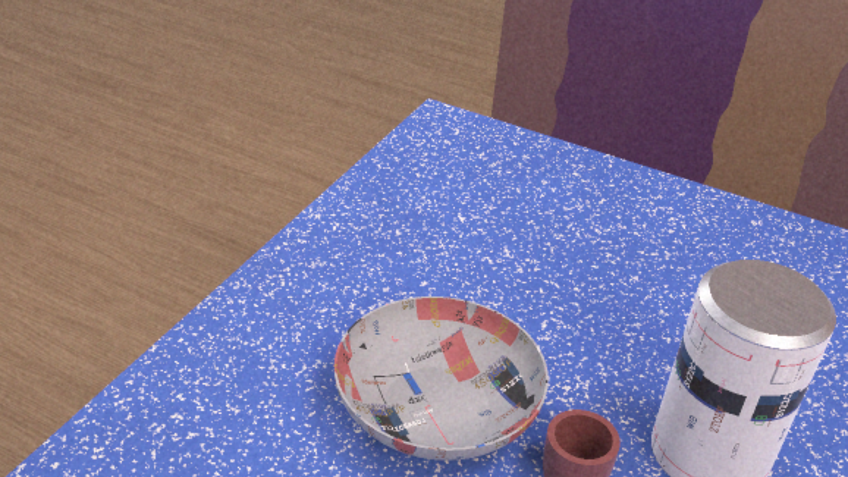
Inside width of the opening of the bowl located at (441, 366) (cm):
12.0 cm
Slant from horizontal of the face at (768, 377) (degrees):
90°
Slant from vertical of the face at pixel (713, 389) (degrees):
0°
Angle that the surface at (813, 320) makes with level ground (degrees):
0°
